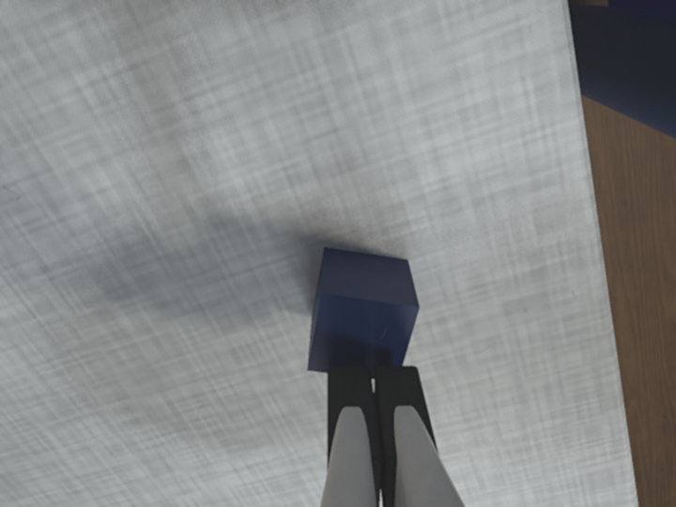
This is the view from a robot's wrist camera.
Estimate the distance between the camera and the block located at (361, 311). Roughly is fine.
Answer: About 5 inches.
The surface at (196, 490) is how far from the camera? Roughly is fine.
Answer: About 8 inches.
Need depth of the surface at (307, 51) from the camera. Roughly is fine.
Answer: About 5 inches.
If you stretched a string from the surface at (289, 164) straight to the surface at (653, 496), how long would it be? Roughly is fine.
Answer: About 53 inches.
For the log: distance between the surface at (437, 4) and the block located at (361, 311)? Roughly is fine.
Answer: About 3 inches.
